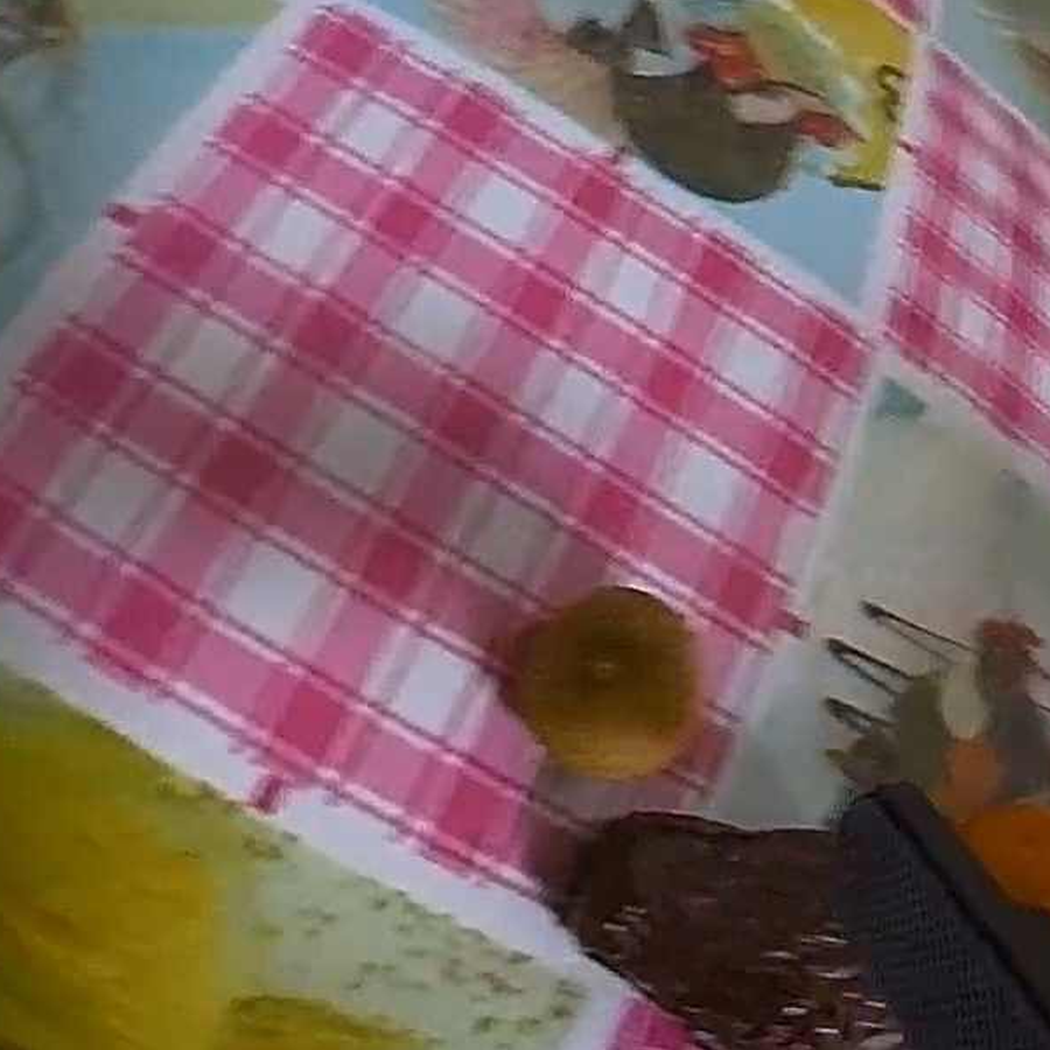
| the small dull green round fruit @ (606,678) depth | 136 millimeters. |
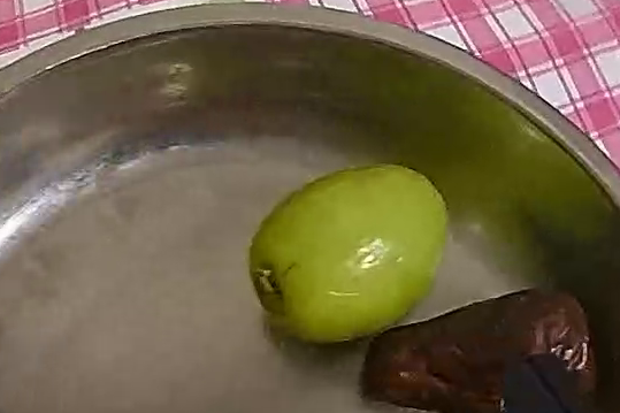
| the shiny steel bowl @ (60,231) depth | 199 millimeters. |
